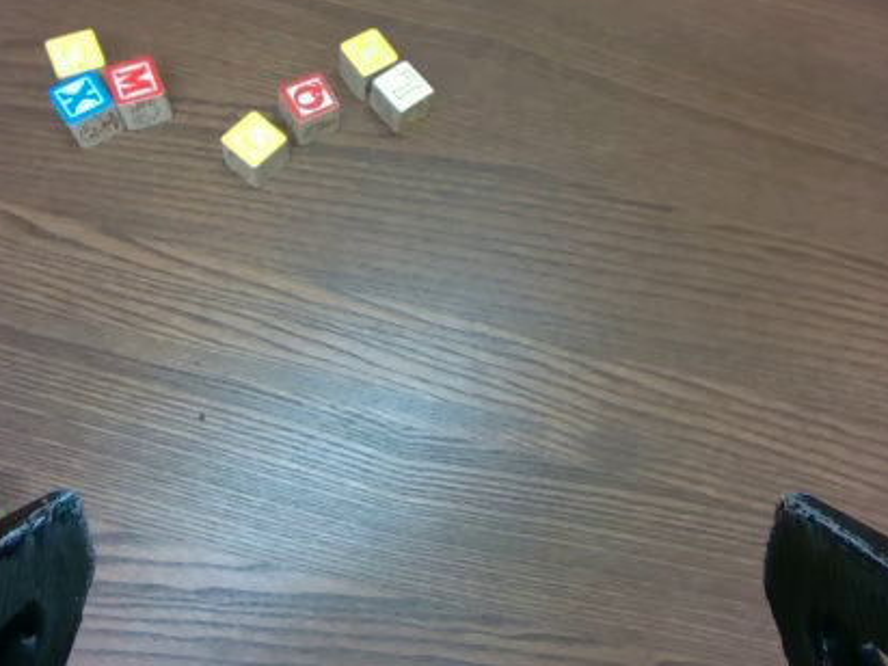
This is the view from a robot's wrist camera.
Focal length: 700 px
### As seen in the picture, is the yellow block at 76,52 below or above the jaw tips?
above

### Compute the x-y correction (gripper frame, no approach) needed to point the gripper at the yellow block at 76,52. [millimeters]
left: 221 mm, up: 16 mm

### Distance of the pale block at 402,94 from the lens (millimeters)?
around 459 mm

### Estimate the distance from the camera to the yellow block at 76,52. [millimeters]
around 438 mm

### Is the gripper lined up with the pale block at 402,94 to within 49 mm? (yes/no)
yes

